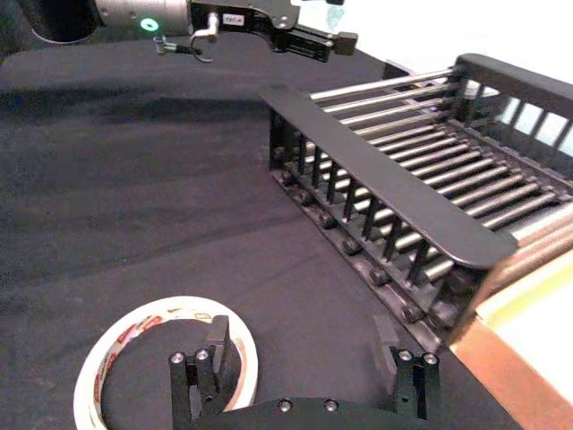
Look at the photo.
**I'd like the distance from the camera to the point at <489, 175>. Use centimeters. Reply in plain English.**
The distance between the lens and the point at <489, 175> is 34.3 cm.

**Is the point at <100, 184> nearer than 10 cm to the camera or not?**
No.

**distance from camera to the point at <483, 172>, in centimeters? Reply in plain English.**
Measured from the camera, the point at <483, 172> is 35.4 cm away.

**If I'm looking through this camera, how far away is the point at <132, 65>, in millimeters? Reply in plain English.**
The range from the camera to the point at <132, 65> is 596 mm.

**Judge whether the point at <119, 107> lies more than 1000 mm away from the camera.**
No.

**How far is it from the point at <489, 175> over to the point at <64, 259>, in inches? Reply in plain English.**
The estimated distance from the point at <64, 259> to the point at <489, 175> is 15.1 in.

